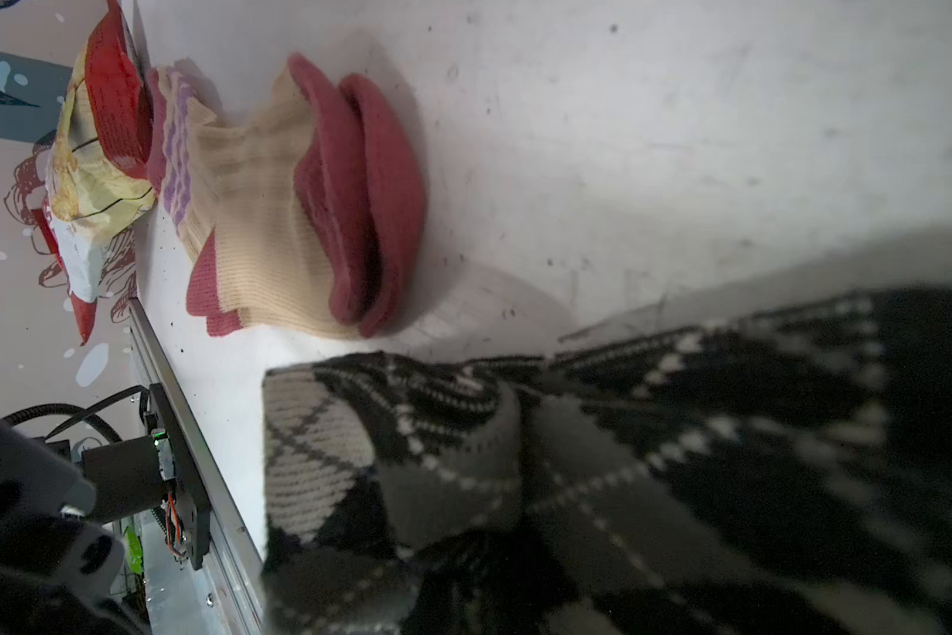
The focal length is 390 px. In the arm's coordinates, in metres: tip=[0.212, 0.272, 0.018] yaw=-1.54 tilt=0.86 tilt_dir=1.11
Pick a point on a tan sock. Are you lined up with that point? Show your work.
Tan sock: pixel (271, 224)
Where the gripper would land, going straight down: (489, 525)
Error right in the image ≈ -0.111 m
Error up in the image ≈ 0.077 m
Image right, in the arm's axes = (cos(yaw), sin(yaw)) = (cos(-1.54), sin(-1.54)) = (0.031, -1.000)
Image up, in the arm's axes = (-sin(yaw), cos(yaw)) = (1.000, 0.031)
Move = error right × image right + error up × image up = -0.111 × (0.031, -1.000) + 0.077 × (1.000, 0.031) = (0.074, 0.113) m
New position = tip + move = (0.212, 0.272) + (0.074, 0.113) = (0.286, 0.385) m
Distance to move = √(0.074² + 0.113²) = 0.135 m
Lined up (within 0.02 m)? 0.135 ≥ 0.02, so no
